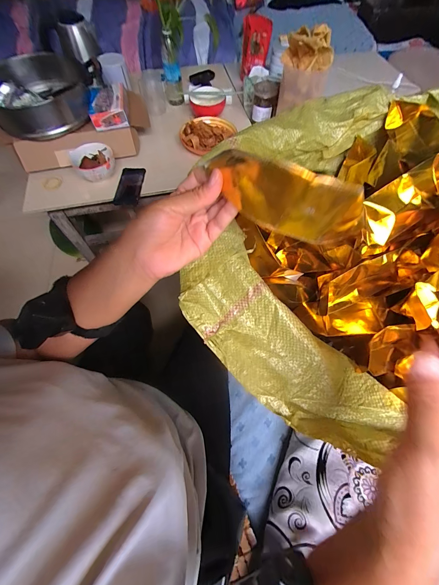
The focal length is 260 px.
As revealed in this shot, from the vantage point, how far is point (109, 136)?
0.831 metres

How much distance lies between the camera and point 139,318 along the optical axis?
2.539 ft

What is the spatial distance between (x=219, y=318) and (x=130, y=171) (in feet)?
2.512

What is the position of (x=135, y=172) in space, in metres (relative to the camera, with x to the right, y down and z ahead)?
(-0.285, -0.407, 0.869)

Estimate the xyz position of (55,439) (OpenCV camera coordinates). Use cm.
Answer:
(-13.1, 11.7, 20.3)

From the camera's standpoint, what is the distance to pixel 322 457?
0.490 meters

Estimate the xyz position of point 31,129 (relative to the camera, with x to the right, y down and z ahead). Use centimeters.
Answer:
(-56.7, -49.1, 77.0)

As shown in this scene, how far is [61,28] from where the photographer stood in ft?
3.178

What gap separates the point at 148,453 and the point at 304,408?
16.9 centimetres

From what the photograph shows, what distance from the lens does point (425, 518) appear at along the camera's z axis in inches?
5.82

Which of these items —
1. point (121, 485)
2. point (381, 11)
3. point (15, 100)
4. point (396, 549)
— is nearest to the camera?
point (396, 549)

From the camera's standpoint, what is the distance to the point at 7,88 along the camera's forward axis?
74.7cm

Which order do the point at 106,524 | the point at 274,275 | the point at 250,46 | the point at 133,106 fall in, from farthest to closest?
the point at 250,46
the point at 133,106
the point at 274,275
the point at 106,524

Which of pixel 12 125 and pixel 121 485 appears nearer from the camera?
pixel 121 485

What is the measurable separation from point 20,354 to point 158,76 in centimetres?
112.8

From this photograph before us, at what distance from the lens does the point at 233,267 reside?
11.74 inches

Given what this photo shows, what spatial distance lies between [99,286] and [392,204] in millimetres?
354

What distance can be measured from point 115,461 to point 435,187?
1.552ft

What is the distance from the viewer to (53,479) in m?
0.175

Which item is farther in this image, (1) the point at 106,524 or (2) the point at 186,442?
(2) the point at 186,442

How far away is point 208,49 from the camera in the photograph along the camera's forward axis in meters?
1.585

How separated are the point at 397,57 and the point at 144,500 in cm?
284.6

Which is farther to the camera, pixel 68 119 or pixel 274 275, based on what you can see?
pixel 68 119
